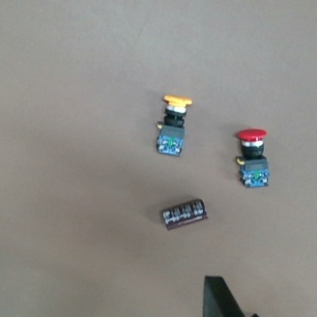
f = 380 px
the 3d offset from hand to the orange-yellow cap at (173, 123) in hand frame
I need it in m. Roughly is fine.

right by 0.08m, up by 0.05m, forward by 0.35m

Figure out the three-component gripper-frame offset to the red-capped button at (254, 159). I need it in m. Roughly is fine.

right by 0.20m, up by 0.01m, forward by 0.35m

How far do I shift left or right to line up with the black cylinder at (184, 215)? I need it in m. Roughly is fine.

right by 0.10m

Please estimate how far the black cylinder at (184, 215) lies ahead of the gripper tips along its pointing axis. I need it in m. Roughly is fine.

0.36m

